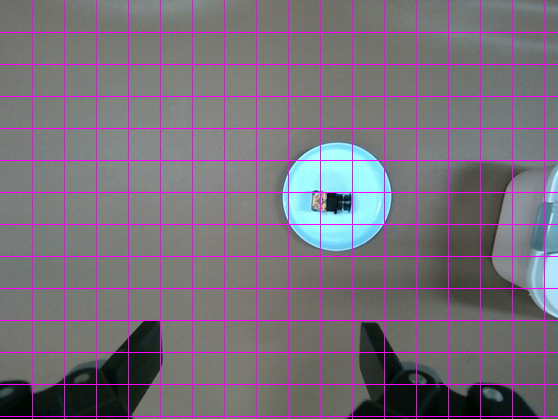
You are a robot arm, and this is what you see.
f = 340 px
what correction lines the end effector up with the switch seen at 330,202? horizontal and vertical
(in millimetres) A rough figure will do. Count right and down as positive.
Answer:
90, -45
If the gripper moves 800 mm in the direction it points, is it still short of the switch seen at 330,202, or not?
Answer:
No
